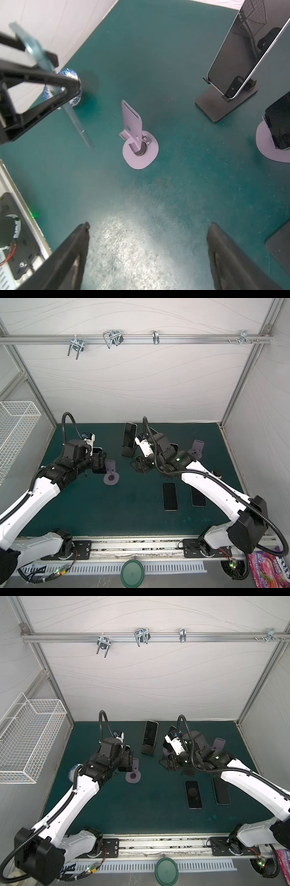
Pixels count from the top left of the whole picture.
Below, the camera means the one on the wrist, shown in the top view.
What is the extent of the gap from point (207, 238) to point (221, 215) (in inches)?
9.00

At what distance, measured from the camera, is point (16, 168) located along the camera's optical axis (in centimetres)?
48.4

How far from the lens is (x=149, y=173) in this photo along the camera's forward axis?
0.35 meters

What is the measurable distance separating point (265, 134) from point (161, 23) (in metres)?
0.42

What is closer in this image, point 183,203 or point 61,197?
point 183,203

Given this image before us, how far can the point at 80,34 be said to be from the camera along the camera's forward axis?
0.60 m

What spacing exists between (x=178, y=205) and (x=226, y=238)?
245mm

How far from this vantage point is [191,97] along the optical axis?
0.38 m

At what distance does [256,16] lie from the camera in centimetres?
22.3

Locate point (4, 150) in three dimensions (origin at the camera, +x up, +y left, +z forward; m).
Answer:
(-0.015, 0.447, 0.526)

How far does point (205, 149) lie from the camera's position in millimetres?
333

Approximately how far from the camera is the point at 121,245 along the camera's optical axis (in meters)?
0.32

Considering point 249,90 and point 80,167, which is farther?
point 80,167

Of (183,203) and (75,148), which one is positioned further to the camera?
(75,148)

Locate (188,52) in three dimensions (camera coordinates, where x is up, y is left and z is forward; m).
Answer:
(0.233, -0.116, 0.426)

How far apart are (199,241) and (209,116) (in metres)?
0.23

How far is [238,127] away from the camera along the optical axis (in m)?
0.33
